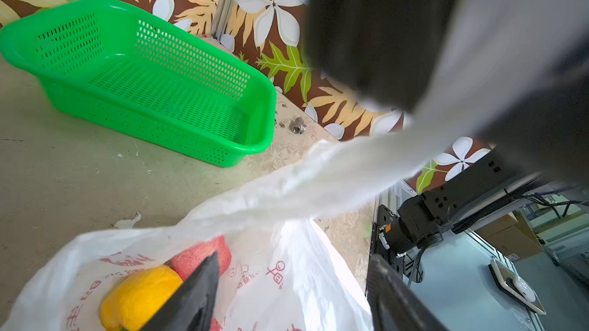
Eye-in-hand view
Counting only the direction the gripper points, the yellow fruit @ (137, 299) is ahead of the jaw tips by 5.6 cm.
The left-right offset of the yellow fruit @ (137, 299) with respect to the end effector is 14.3 cm left.
